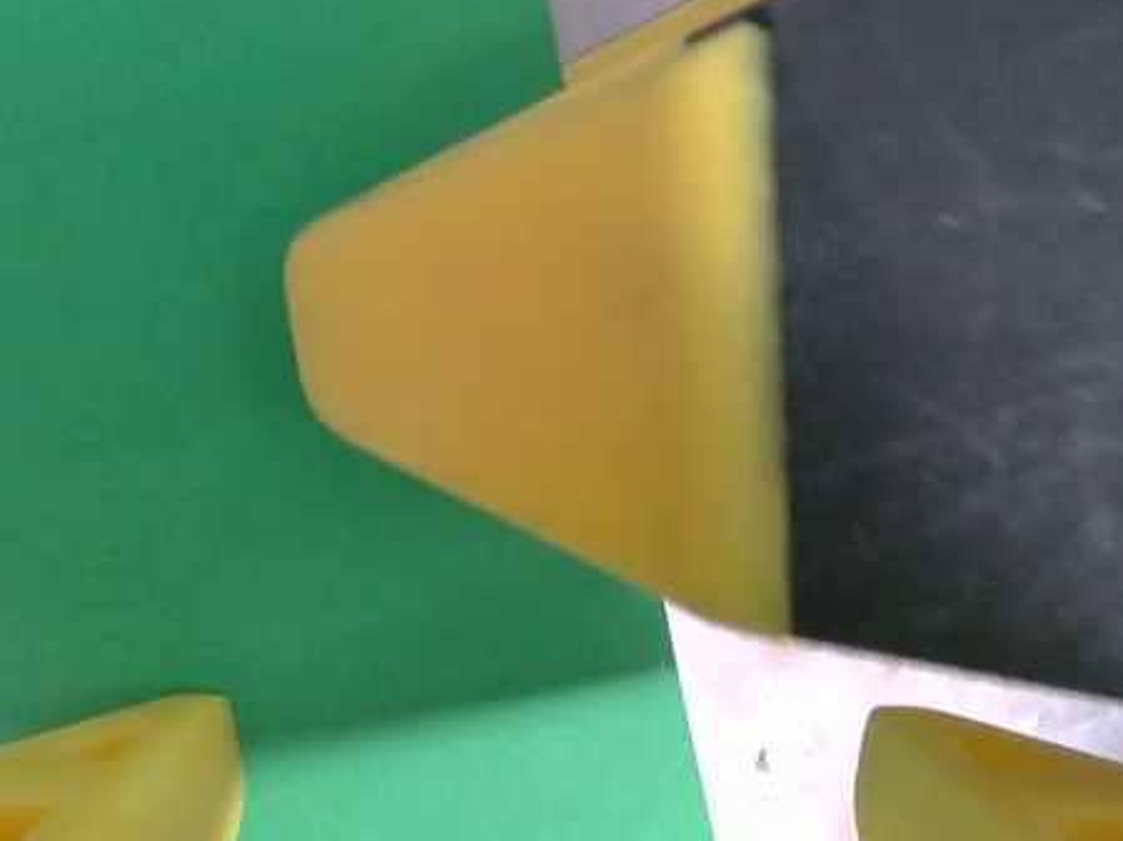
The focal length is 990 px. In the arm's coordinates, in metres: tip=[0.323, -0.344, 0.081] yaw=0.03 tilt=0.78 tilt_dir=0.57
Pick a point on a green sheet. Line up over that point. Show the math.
Green sheet: at (96, 33)
Where the gripper would land: (510, 727)
Offset right in the image ≈ -0.034 m
Offset up in the image ≈ 0.064 m
Image right, in the arm's axes = (cos(yaw), sin(yaw)) = (cos(0.03), sin(0.03)) = (1.000, 0.030)
Image up, in the arm's axes = (-sin(yaw), cos(yaw)) = (-0.030, 1.000)
Move = offset right × image right + offset up × image up = -0.034 × (1.000, 0.030) + 0.064 × (-0.030, 1.000) = (-0.036, 0.063) m
Goal = tip + move = (0.323, -0.344) + (-0.036, 0.063) = (0.287, -0.281) m
Distance to move = √((-0.036)² + 0.063²) = 0.073 m
Lined up already (within 0.02 m)? 0.073 ≥ 0.02, so no
